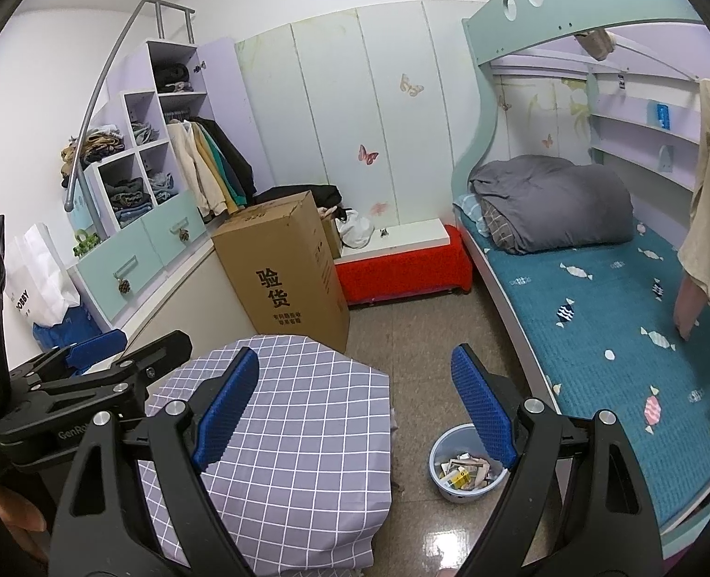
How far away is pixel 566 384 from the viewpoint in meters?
0.610

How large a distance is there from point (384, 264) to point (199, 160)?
115.8cm

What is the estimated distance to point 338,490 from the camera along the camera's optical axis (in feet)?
1.125

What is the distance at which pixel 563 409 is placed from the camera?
562mm

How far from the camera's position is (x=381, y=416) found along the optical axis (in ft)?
1.439

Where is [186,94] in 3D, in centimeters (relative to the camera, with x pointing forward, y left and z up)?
(113.6, 96.8, 109.1)

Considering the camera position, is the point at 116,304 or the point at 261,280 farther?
the point at 261,280

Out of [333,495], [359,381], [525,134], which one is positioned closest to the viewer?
[333,495]

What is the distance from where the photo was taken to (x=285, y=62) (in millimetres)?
1287

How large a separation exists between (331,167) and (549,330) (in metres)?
1.489

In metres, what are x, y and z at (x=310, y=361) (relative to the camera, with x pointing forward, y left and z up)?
(0.586, 0.094, -0.154)

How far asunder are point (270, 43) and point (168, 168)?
99.0cm

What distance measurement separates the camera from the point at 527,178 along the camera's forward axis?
4.150ft

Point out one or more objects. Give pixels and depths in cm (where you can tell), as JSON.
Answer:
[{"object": "pale blue trash bin", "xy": [465, 464], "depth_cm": 80.0}, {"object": "checked-cloth table", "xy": [284, 431], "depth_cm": 45.1}, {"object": "tall cardboard box", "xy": [284, 274], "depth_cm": 128.2}, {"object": "bunk bed", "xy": [599, 338]}]

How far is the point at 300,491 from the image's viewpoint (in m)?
0.348

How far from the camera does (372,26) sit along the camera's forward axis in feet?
3.710

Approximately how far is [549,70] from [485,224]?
1204mm

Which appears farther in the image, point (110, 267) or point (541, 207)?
point (541, 207)
